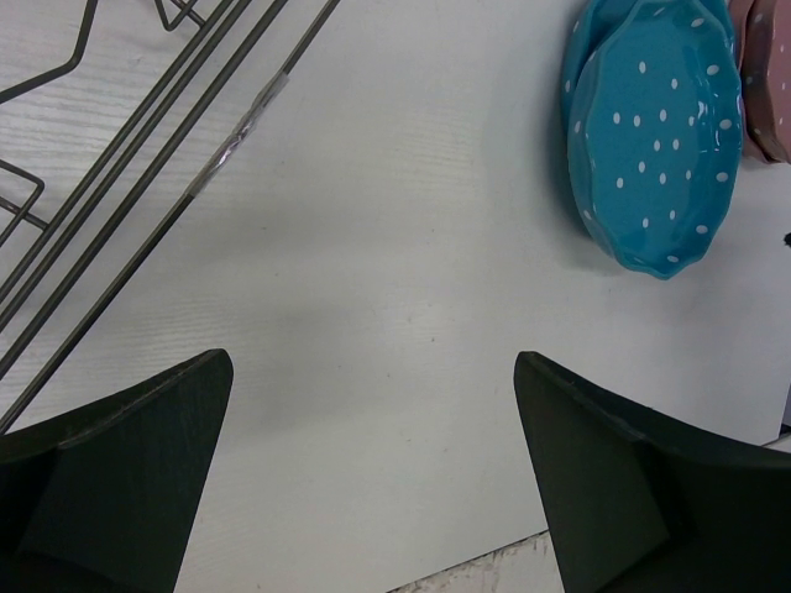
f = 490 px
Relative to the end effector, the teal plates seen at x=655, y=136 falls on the right.
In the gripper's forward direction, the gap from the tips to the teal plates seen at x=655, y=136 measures 23.9 cm.
